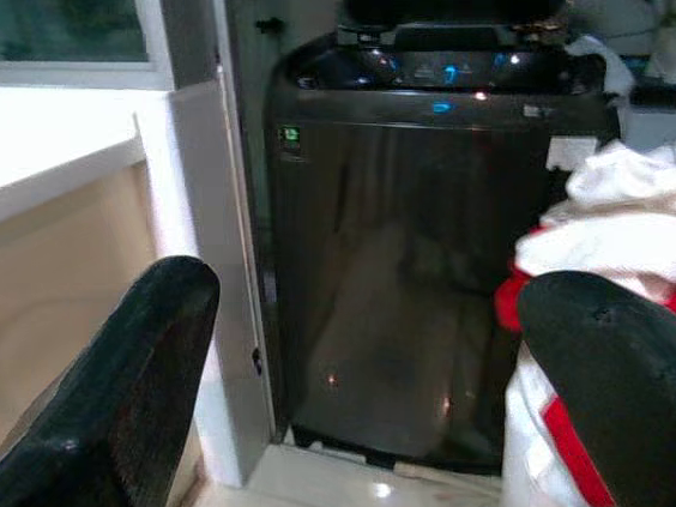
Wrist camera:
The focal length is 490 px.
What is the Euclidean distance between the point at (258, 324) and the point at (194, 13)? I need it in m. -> Approx. 0.520 m
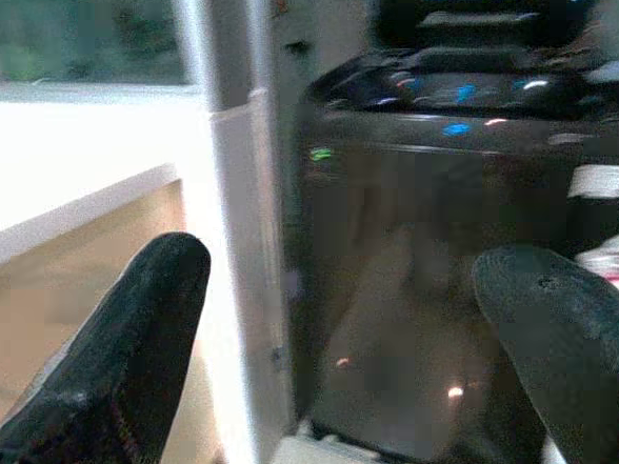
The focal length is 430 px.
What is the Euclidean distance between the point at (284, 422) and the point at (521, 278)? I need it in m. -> Approx. 0.981 m
